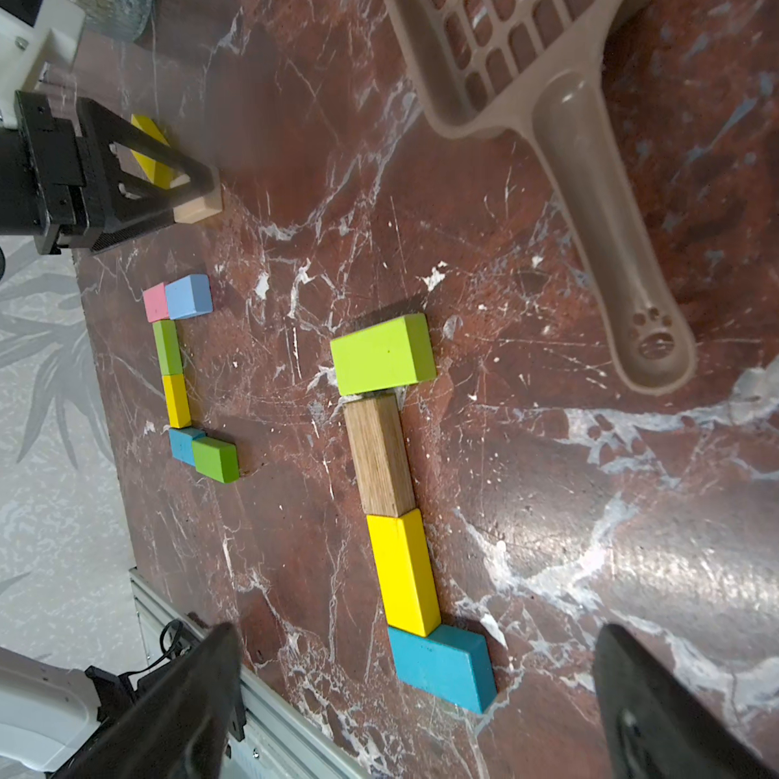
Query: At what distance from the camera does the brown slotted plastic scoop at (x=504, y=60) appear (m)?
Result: It's about 0.165 m away.
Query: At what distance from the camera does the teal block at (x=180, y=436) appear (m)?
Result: It's about 0.431 m away.
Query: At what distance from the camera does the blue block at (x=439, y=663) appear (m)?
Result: It's about 0.225 m away.
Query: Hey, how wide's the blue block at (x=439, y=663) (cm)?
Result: Around 3.7 cm, I'd say.
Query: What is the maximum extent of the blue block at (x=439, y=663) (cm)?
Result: Roughly 6.1 cm at its longest.
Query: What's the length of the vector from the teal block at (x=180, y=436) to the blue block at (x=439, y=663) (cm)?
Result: About 33.1 cm.
